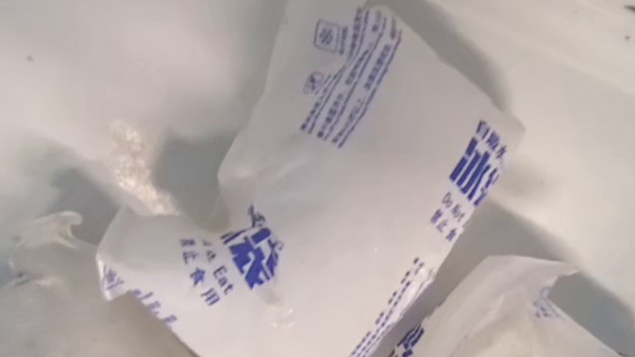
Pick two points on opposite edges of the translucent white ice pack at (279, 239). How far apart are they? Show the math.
True span ~ 8.5 cm
Edges: (196, 352), (425, 44)
Span in pixels = sqrt((425 - 196)**2 + (352 - 44)**2) = 384 px
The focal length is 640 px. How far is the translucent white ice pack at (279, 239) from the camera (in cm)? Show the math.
Depth = focal length * true span / span in pixels = 640 * 8.5 / 384 = 14.2 cm
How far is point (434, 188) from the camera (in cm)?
15.3
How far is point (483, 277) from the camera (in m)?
0.174
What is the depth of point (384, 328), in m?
0.162
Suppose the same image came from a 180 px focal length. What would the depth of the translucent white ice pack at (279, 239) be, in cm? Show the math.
Depth = focal length * true span / span in pixels = 180 * 8.5 / 384 = 4.0 cm
